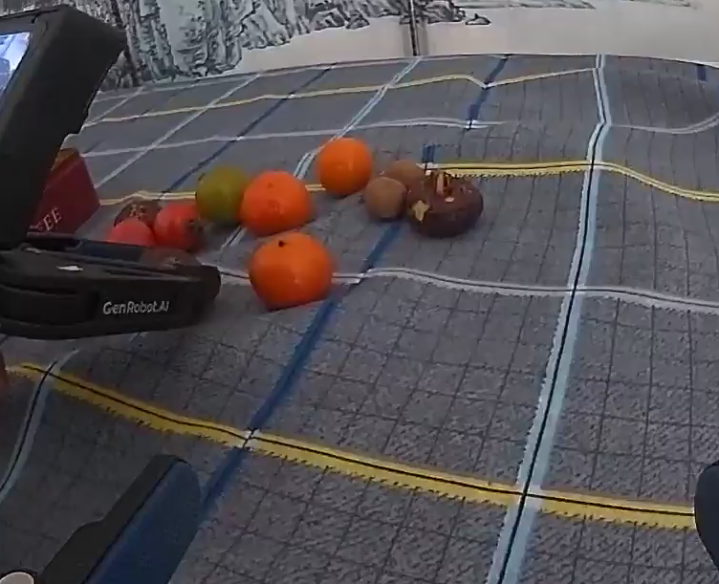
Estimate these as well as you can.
Question: Looking at this photo, what's the depth of pixel (243, 366)? Round it.
Answer: 25 cm

Question: Can you tell how far pixel (20, 170) is from the camera? Round it.
Answer: 15 cm

Question: How much distance separates the camera from pixel (66, 458)? Round it.
Answer: 22 cm

Question: How far is it from pixel (243, 366) over to pixel (20, 170)? Round it.
Answer: 13 cm

Question: Would pixel (50, 281) be more than 10 cm from the camera in this shot? (yes/no)
Answer: yes

Question: Camera distance of pixel (611, 528)? Round it.
Answer: 16 cm

Question: Distance between pixel (144, 37) and pixel (182, 565) please
Round it.
Answer: 92 cm

Question: What is the distance between the camera and pixel (144, 37)? Round it.
Answer: 87 cm

